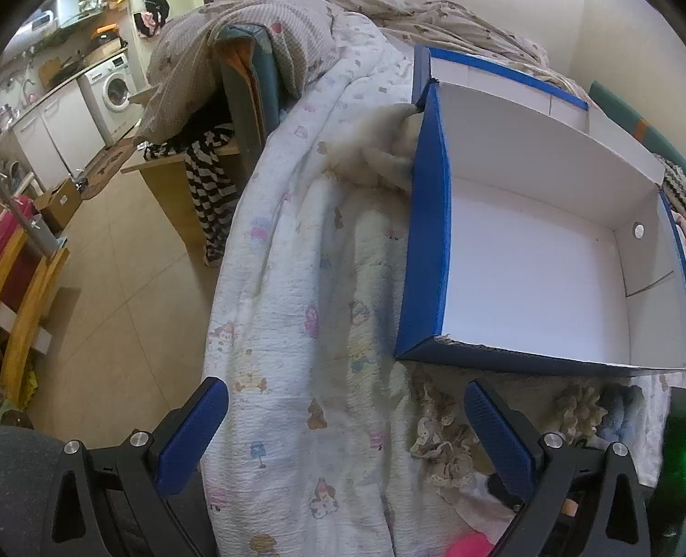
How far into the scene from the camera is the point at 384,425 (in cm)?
18.8

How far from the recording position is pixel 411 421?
19.2cm

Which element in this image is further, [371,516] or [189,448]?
[371,516]

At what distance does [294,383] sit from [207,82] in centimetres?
54.6

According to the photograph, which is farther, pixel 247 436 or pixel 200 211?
pixel 200 211

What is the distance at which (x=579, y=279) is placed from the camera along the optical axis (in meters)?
0.252

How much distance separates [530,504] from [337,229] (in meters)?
0.284

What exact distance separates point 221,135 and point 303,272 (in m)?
0.495

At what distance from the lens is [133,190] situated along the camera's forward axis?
46.95 inches

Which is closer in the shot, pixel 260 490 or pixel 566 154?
pixel 260 490

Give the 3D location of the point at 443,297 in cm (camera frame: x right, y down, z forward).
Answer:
(4.9, 0.9, 13.1)

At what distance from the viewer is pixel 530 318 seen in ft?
0.779

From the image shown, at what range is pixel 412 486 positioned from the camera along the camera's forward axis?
163 millimetres

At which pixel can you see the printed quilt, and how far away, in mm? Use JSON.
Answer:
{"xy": [276, 306], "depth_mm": 212}

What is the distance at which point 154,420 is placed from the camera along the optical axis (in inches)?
24.22

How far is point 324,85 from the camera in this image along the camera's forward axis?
41.9 cm

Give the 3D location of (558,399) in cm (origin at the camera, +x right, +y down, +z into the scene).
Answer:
(21.2, 11.4, 19.8)

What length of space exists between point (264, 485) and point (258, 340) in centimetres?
10.4
